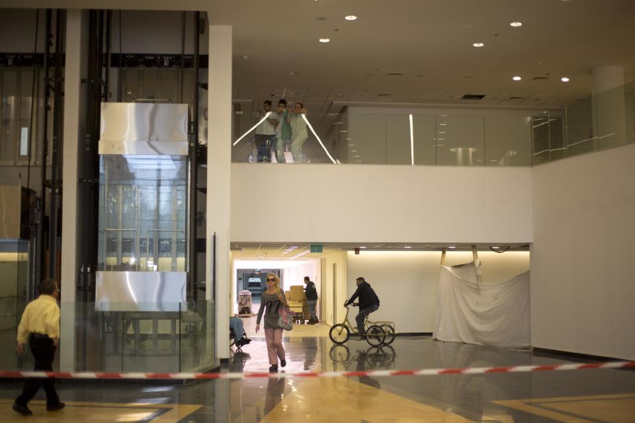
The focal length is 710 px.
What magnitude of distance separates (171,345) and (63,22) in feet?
24.7

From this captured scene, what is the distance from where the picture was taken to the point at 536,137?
51.1 feet

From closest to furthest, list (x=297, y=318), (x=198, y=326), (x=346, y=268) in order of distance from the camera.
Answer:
(x=198, y=326) → (x=346, y=268) → (x=297, y=318)

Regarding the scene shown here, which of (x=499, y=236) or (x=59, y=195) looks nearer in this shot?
(x=59, y=195)

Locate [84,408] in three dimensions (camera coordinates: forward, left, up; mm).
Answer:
(8281, 2734, -2308)

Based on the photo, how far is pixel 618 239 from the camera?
1303 centimetres

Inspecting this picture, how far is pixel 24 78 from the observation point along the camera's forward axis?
46.8 feet

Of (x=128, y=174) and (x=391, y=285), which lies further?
(x=391, y=285)

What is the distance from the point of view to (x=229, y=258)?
42.1 feet

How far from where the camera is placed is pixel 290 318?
460 inches

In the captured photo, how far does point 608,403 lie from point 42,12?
12553 mm

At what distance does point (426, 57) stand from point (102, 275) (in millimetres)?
8828

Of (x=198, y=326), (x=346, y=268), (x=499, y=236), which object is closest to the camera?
(x=198, y=326)

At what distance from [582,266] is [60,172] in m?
10.1

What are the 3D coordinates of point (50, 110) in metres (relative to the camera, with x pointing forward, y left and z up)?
(13.82, 5.22, 1.97)

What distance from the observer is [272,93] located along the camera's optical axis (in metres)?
19.7

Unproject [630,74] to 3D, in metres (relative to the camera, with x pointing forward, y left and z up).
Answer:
(17.97, -7.95, 3.49)

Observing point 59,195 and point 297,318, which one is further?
point 297,318

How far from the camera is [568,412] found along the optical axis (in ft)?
25.9

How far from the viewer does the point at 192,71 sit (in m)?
14.5

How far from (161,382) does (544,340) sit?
29.2 ft

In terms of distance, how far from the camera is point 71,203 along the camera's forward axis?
11898mm

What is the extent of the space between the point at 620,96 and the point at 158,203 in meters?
8.56
